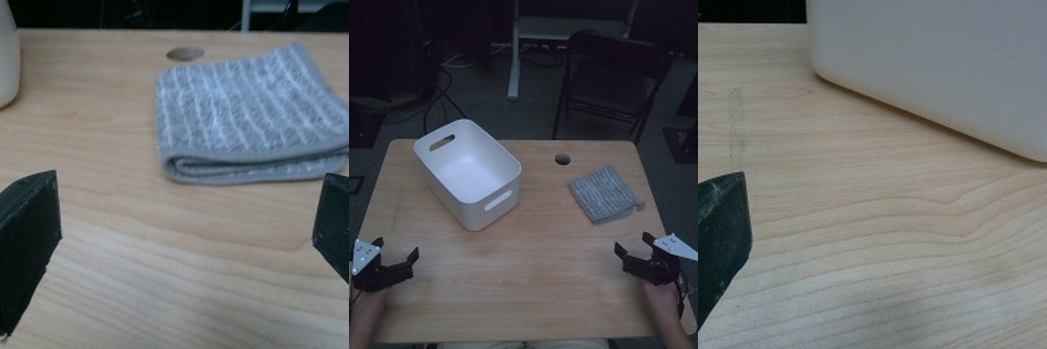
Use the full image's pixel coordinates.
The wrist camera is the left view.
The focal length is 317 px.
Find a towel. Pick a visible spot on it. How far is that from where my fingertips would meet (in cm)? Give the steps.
Where the fingertips would meet: at (180, 192), depth ≈ 11.2 cm
Towel: at (253, 115), depth ≈ 25.2 cm
Forward = object depth - fingertip depth = 25.2 - 11.2 = 14.0 cm
Right of the fingertips ≈ 7.0 cm
Down from the fingertips ≈ -5.3 cm
Distance = √(forward² + right² + down²) = √(14.0² + 7.0² + (-5.3)²) = 16.5 cm
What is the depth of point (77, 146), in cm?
28.0
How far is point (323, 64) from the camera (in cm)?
34.6
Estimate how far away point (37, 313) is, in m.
0.167
